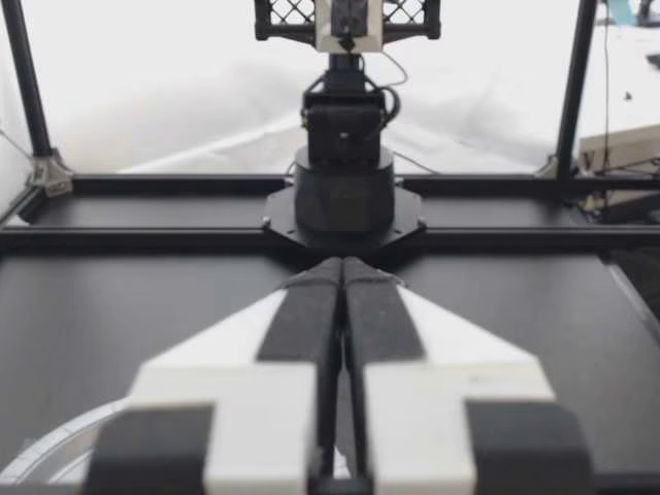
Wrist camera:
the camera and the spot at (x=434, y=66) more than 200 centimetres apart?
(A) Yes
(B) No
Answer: B
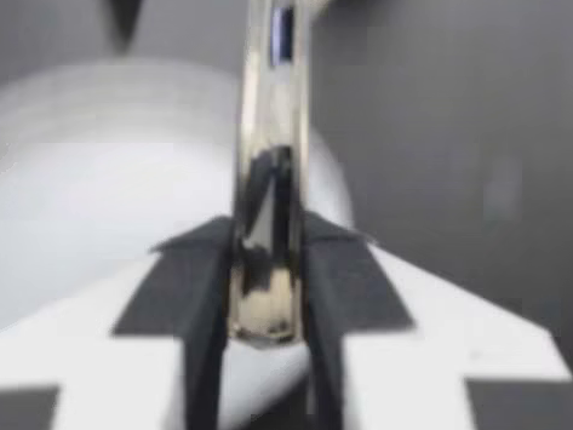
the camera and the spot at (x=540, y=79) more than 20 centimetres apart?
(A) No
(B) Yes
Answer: B
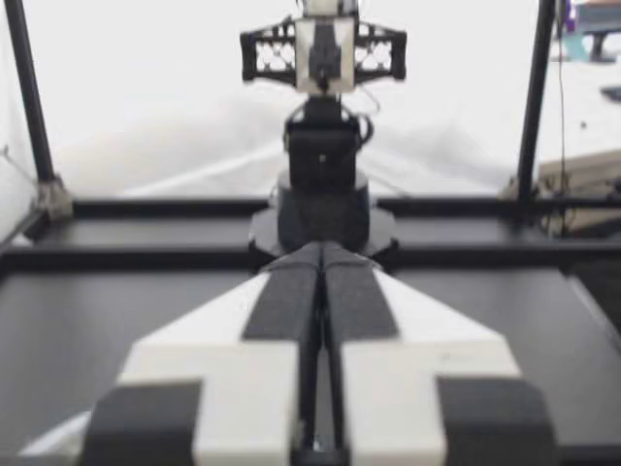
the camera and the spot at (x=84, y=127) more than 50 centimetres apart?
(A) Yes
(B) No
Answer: A
